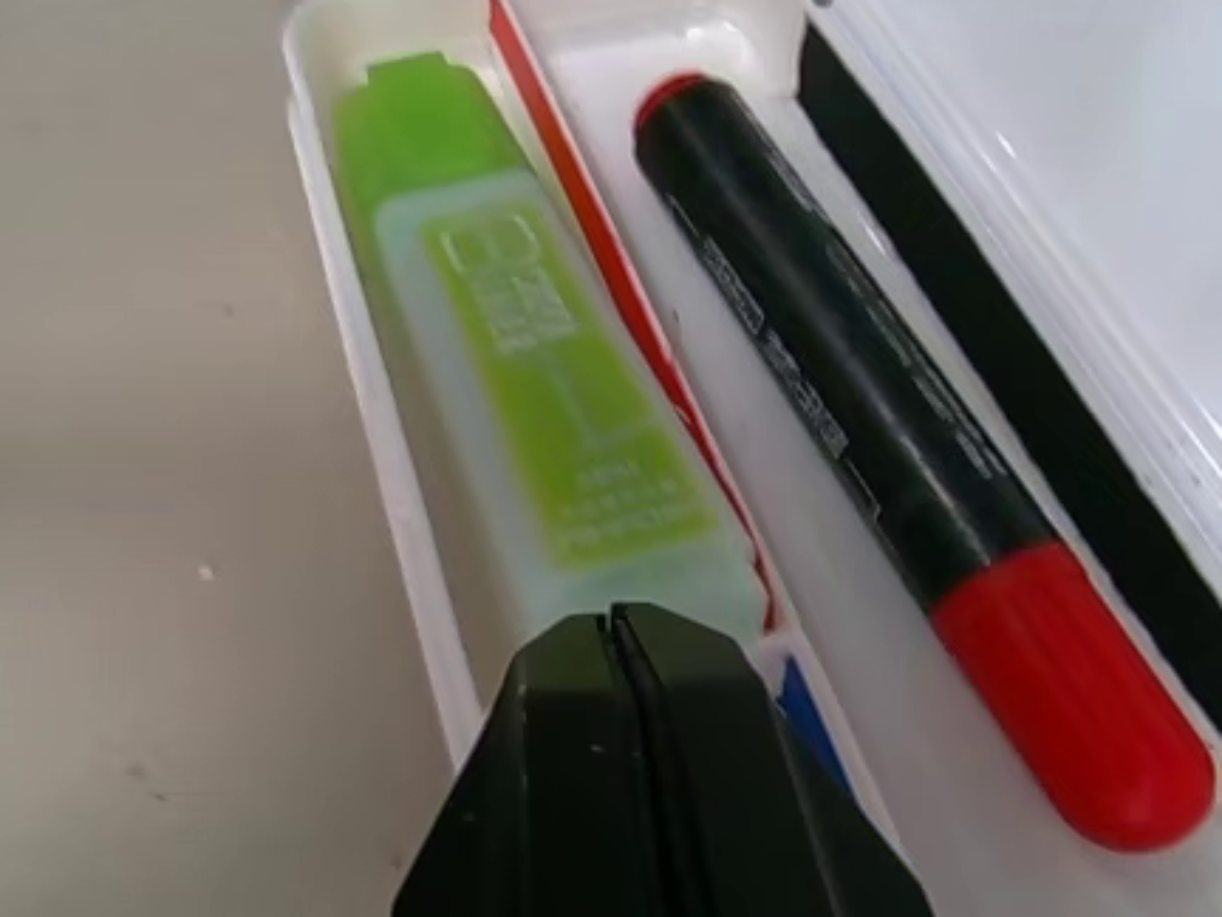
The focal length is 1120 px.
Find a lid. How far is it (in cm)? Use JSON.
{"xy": [1169, 80], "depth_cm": 14.1}
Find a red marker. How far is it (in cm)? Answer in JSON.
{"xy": [1118, 759], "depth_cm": 12.2}
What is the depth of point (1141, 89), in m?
0.14
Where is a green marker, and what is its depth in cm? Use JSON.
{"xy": [598, 499], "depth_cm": 12.7}
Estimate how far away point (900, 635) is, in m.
0.14
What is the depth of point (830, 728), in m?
0.13
